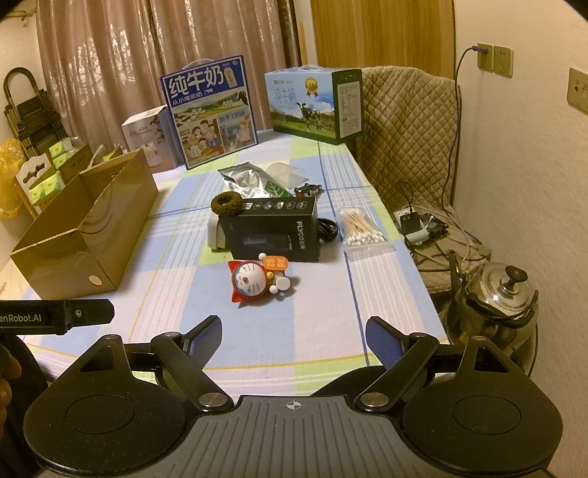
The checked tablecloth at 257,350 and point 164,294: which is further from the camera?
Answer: point 164,294
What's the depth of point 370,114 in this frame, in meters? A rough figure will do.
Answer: ~0.78 m
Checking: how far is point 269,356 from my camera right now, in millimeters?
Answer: ~283 mm
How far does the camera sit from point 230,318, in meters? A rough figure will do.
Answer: ~0.33 m
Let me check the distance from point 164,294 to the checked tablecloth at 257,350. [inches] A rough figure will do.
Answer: ~7 in
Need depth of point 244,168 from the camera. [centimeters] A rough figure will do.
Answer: ~55 cm
